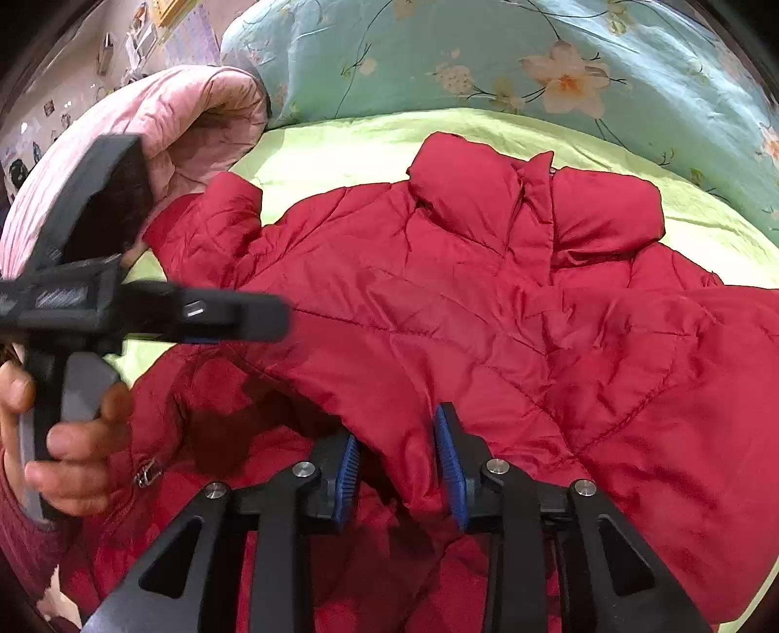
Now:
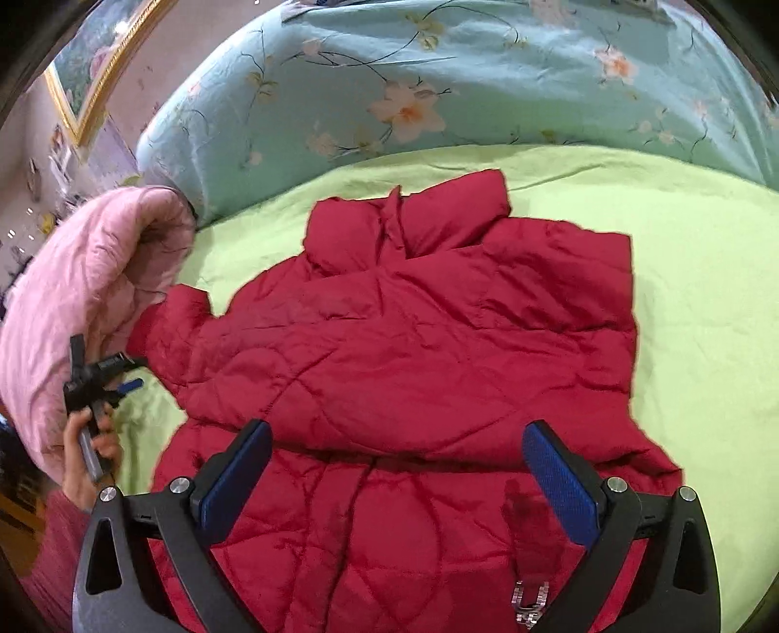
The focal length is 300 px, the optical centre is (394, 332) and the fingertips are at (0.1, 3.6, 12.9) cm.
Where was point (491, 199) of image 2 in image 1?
[655, 218]
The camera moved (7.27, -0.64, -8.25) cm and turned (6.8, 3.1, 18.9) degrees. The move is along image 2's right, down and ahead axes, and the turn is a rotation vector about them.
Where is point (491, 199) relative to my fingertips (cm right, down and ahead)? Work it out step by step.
Match in image 1: (655, 218)
Lens distortion: too large to triangulate
Depth ≈ 28.6 cm
Right of the camera ≈ 10.4 cm
Down from the camera ≈ -14.3 cm
From the fingertips = (right, down, depth) - fingertips = (10.4, -14.3, 28.6) - (0.1, 3.6, 12.9) = (10.3, -17.9, 15.7) cm
Between the fingers? no
